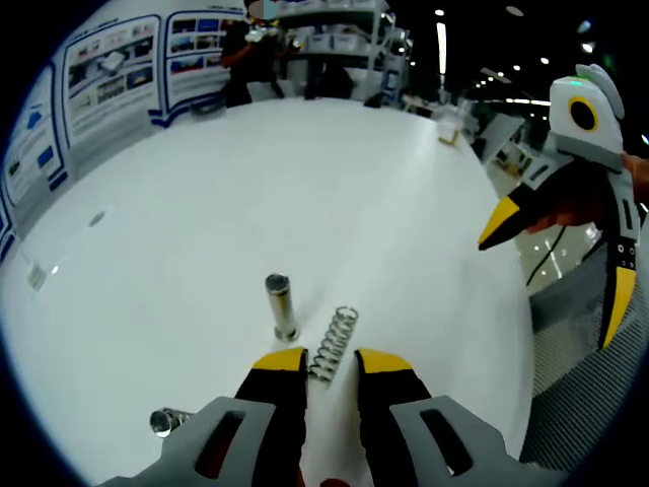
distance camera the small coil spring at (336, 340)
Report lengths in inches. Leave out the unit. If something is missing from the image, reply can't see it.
5.2

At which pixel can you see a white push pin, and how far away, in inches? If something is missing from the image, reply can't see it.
can't see it

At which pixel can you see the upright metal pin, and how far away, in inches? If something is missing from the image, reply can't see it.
(281, 304), 3.9 in

